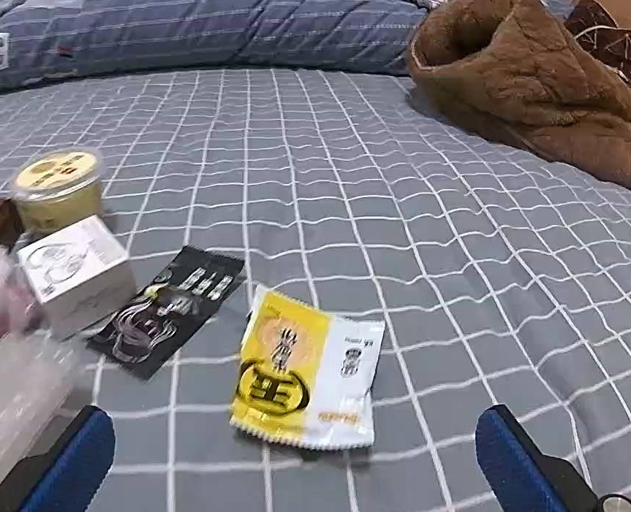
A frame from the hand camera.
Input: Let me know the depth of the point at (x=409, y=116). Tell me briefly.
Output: It's about 68.9 cm away.
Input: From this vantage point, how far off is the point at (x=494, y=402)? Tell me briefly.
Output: Roughly 25.2 cm.
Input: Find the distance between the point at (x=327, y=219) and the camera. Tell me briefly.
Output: About 40.5 cm from the camera.
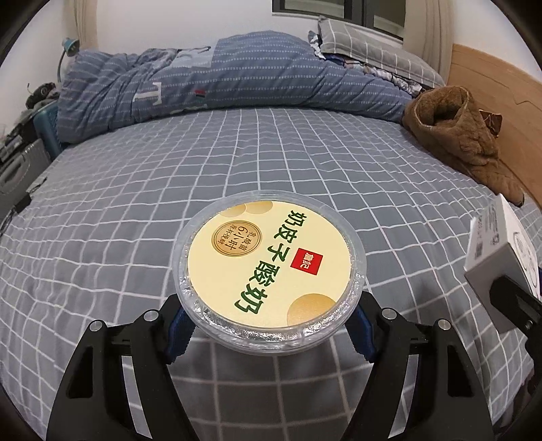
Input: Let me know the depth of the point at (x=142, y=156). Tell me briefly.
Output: It's about 40.2 cm away.
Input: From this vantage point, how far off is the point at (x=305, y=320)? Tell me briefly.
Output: Roughly 6.8 cm.
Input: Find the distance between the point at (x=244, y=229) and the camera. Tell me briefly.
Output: About 9.7 cm from the camera.
